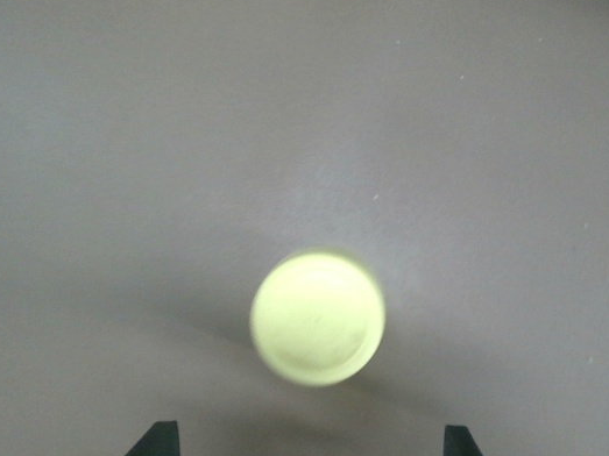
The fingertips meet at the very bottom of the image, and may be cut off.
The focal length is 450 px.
Input: Which vertical way does the arm shift, in its camera's picture, to aim straight at the yellow cup? Return JSON.
Output: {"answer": "up"}
Input: Tell me whether the jaws would still fall short of the yellow cup once pushed 2 inches along their axis. Return JSON.
Output: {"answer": false}
